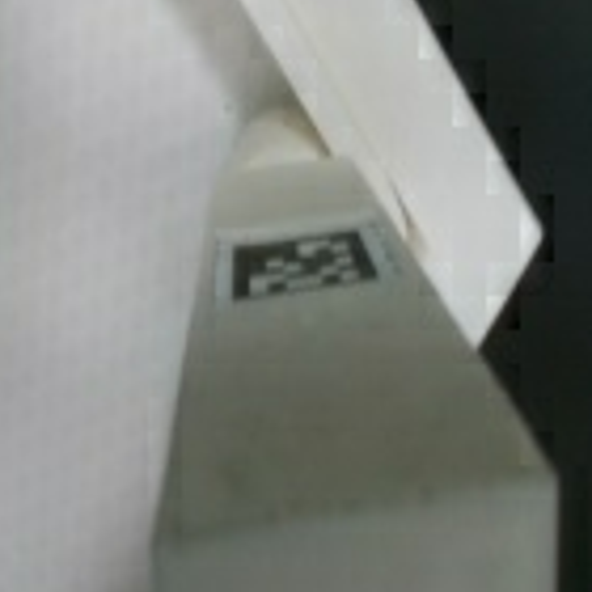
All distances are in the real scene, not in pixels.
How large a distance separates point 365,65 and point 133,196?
0.228 feet

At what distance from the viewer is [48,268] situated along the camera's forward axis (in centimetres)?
18.8

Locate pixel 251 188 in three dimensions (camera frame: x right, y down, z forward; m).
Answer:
(-0.009, -0.012, 0.136)

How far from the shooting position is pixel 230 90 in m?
0.182

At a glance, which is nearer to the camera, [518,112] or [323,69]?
[323,69]

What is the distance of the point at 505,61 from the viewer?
188mm

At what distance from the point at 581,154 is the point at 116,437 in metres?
0.144

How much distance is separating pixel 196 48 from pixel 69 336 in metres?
0.060

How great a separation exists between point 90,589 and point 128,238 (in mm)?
66

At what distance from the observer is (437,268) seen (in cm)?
16.8

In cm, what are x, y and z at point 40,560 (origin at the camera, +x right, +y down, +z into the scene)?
(-7.9, 4.6, 20.5)

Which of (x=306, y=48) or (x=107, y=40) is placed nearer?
(x=306, y=48)

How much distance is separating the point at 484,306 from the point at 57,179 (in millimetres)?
116

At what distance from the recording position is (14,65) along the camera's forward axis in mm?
178

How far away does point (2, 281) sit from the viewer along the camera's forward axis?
188 millimetres

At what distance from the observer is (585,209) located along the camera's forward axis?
197 mm

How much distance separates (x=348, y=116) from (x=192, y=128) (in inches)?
1.87

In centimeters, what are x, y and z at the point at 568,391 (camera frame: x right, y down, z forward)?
(8.5, 1.7, 20.8)

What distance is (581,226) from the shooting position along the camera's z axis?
0.651 feet

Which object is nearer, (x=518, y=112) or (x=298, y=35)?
(x=298, y=35)

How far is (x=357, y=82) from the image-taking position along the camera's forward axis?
0.158 meters
